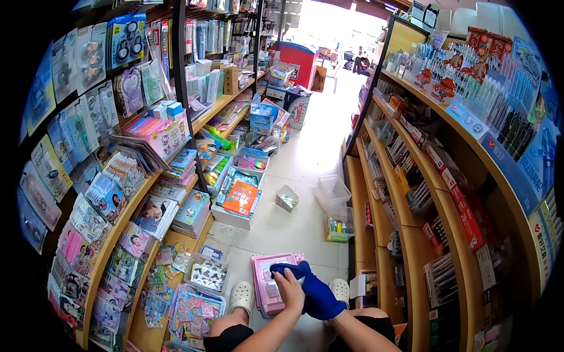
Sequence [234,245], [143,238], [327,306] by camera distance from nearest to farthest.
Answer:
1. [327,306]
2. [143,238]
3. [234,245]

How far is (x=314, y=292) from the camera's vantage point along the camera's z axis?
36.2 centimetres

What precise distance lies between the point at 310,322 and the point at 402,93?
1473 mm

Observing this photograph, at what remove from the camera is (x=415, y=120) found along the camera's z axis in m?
0.665

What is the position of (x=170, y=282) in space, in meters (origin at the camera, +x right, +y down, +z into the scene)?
(-0.577, 0.503, 0.600)

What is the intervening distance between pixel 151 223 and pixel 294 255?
2.243 feet

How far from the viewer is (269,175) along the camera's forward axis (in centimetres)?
141.1

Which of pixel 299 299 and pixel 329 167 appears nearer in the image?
pixel 299 299

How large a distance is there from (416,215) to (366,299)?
0.454 metres

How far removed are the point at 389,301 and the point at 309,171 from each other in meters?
1.160

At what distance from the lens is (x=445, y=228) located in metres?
0.336

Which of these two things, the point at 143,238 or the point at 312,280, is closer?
the point at 312,280

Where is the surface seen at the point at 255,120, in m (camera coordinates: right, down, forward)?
(-0.305, -0.451, 1.395)

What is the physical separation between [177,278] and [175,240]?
8.31 inches

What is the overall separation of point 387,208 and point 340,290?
19.22 inches

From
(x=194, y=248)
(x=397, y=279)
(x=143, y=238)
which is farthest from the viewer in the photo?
(x=194, y=248)

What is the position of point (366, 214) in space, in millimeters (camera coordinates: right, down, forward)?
(457, 235, 1044)

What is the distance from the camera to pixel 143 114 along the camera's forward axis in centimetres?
48.1

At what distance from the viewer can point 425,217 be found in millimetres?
574

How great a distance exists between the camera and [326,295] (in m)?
0.358

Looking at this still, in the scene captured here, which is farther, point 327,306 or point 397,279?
point 397,279

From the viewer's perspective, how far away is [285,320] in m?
0.299

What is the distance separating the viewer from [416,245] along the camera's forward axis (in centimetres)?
50.7
